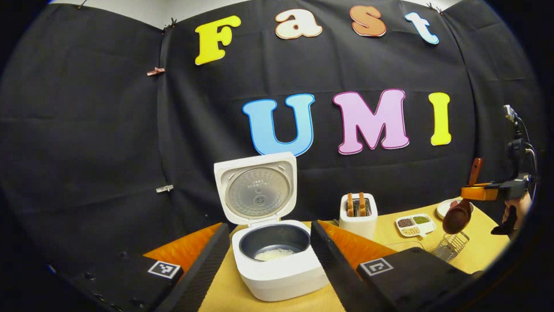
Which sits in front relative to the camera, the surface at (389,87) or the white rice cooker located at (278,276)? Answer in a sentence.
When the surface at (389,87) and the white rice cooker located at (278,276) are compared by distance to the camera, the closer is the white rice cooker located at (278,276).
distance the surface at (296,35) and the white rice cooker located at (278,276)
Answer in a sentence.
The straight-line distance between the surface at (296,35) and the white rice cooker located at (278,276) is 1.040 m.
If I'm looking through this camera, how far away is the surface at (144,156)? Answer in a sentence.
The surface at (144,156) appears at a camera distance of 0.772 m.
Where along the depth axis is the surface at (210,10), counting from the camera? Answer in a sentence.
From where the picture was taken, the surface at (210,10) is about 0.745 m away.
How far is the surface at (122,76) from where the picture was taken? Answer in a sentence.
The range from the camera to the surface at (122,76) is 0.602 m.
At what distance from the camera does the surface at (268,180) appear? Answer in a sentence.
The depth at the surface at (268,180) is 0.552 m.
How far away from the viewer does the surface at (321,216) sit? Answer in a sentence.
The surface at (321,216) has a depth from the camera of 0.846 m.
